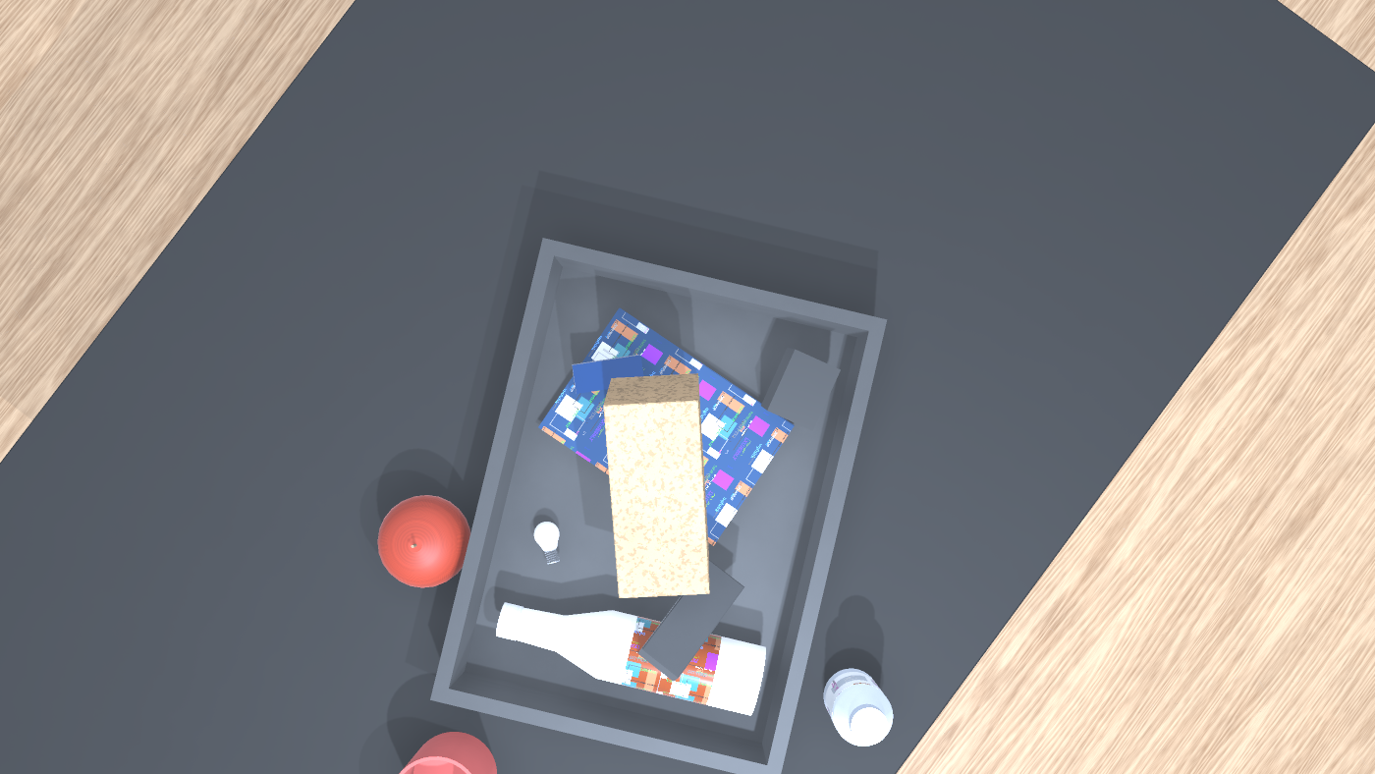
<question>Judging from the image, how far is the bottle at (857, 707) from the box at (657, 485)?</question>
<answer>10 inches</answer>
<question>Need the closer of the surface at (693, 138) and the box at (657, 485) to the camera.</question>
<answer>The box at (657, 485)</answer>
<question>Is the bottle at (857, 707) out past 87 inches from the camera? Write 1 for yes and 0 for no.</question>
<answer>0</answer>
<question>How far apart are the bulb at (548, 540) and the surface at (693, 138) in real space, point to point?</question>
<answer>15 inches</answer>
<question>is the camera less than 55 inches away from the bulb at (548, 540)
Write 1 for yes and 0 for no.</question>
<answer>1</answer>
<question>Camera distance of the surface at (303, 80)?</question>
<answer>43 inches</answer>
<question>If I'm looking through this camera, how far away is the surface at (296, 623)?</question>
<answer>43 inches</answer>
